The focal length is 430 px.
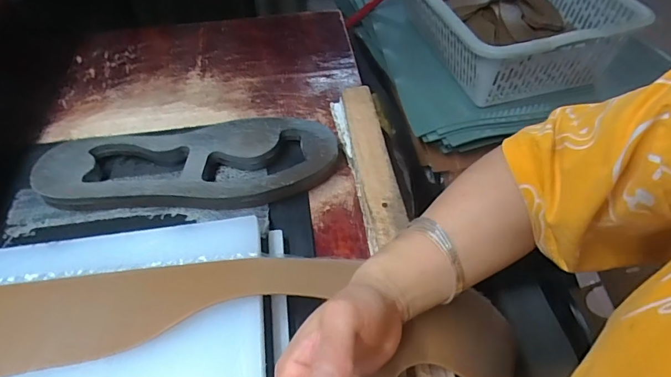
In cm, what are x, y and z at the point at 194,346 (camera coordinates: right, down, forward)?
(-9.7, 10.8, 29.6)

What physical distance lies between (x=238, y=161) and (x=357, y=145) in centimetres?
13.1

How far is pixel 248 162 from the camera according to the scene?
1.478 feet

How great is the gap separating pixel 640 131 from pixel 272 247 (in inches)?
11.08

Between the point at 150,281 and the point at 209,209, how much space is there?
0.365 ft

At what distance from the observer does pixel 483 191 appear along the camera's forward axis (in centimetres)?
31.6

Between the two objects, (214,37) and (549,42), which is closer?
(214,37)

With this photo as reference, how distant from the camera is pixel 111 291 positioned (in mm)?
324

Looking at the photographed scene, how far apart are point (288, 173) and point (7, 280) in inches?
9.68

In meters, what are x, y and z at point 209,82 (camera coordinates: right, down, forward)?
(-0.168, -0.141, 0.577)

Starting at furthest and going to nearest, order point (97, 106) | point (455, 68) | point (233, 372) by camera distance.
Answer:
point (455, 68)
point (97, 106)
point (233, 372)

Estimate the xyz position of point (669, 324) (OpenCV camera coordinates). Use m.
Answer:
(0.141, 0.058, 0.183)

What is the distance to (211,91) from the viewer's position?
561 millimetres

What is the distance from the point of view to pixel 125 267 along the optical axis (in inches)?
13.44

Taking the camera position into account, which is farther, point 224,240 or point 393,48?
point 393,48

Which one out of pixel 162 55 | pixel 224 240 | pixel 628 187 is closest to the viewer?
pixel 628 187

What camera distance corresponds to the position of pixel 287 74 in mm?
585

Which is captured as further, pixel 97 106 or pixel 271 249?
pixel 97 106

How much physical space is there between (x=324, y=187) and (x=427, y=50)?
701mm

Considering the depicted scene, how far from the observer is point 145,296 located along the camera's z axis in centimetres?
31.9

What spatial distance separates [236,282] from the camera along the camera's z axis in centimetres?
32.4

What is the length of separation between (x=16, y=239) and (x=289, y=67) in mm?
370

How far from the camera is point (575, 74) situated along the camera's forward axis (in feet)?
2.868
